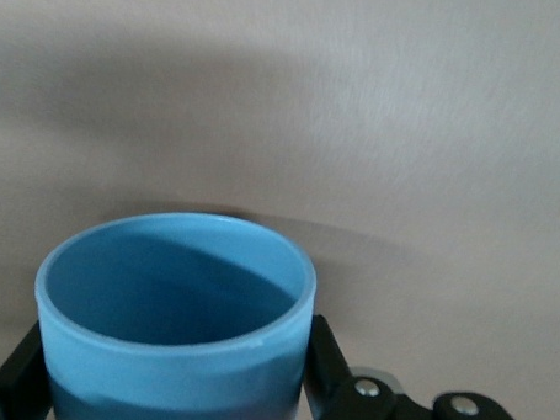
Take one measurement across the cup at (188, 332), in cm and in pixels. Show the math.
Real size ≈ 6.7 cm
Endpoints: (41, 332), (308, 332)
Size in pixels = 308 - 41 = 267 px
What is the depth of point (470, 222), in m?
0.177
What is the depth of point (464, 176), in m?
0.175
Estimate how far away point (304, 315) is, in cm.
12.0
